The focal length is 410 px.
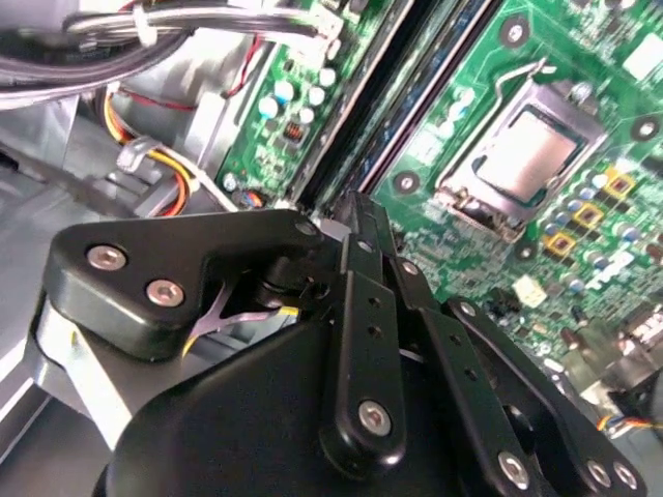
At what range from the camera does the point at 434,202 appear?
202 millimetres

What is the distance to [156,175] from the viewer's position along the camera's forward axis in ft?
0.674

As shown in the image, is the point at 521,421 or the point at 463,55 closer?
the point at 521,421

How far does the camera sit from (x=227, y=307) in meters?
0.106

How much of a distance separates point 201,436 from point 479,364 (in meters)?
0.062

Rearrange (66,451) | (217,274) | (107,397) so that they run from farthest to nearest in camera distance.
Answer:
(66,451), (217,274), (107,397)

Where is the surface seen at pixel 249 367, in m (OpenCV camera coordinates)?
(-0.014, 0.021, 0.072)

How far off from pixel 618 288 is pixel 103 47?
26.1cm

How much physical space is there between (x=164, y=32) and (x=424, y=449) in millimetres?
135

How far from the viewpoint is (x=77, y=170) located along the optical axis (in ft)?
0.548

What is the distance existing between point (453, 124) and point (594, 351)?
0.153m

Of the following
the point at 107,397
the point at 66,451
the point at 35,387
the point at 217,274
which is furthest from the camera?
the point at 66,451

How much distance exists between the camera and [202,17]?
0.391 ft

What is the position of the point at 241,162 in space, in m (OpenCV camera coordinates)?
(-0.042, -0.040, 0.196)

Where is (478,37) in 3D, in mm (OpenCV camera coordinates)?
(59, -83, 163)

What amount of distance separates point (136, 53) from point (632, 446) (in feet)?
0.926

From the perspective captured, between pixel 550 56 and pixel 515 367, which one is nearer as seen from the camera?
pixel 515 367

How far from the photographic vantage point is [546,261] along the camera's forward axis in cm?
21.5

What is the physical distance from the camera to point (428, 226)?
0.684 ft

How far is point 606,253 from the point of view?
0.211 metres

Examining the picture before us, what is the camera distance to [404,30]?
0.533 ft

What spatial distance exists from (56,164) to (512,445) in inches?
6.78

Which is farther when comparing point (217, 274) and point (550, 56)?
point (550, 56)
